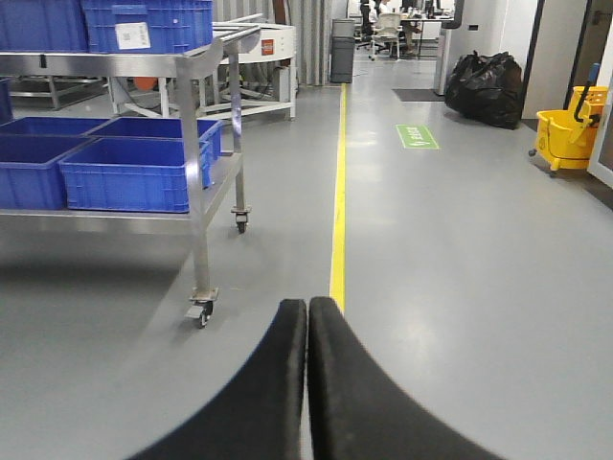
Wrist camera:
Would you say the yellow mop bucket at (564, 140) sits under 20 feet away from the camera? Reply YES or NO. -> YES
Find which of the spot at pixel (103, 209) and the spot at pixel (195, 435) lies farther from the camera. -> spot at pixel (103, 209)
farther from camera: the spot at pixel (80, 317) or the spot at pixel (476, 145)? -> spot at pixel (476, 145)
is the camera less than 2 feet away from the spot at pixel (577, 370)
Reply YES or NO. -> NO
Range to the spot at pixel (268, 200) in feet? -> 8.8
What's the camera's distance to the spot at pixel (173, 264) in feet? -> 6.6
